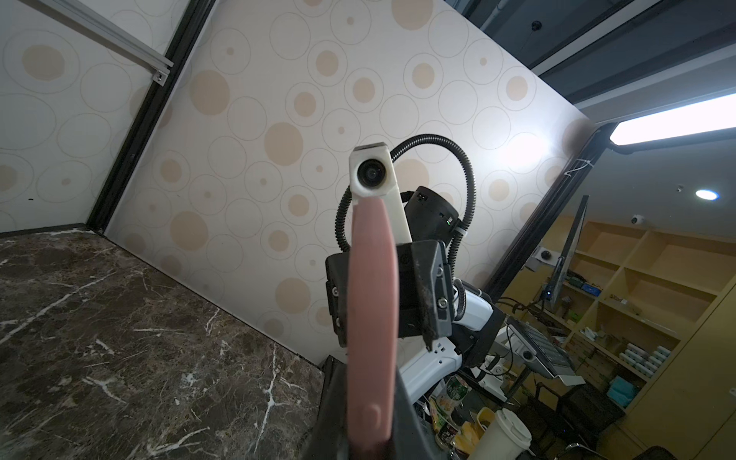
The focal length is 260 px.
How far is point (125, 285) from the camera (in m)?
0.56
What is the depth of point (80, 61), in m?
0.49
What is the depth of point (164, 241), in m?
0.73
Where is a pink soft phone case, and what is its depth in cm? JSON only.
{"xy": [374, 424], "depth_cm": 5.9}
